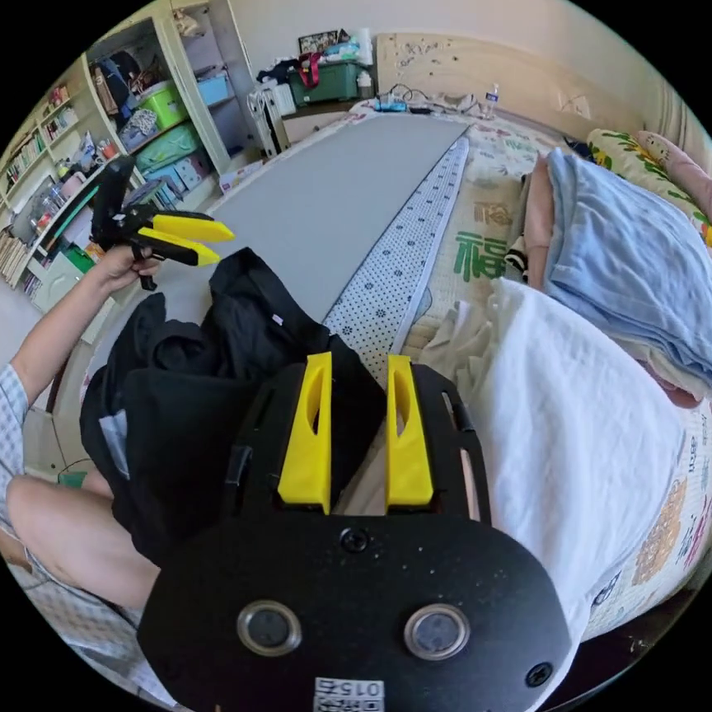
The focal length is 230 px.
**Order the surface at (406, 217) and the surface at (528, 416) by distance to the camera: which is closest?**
surface at (528, 416)

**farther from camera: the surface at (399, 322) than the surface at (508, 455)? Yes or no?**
yes

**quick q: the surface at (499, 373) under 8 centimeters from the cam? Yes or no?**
no

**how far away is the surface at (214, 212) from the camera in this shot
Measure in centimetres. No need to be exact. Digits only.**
62

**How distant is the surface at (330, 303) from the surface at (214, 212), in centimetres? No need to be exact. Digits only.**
65

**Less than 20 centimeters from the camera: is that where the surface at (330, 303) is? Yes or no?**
no

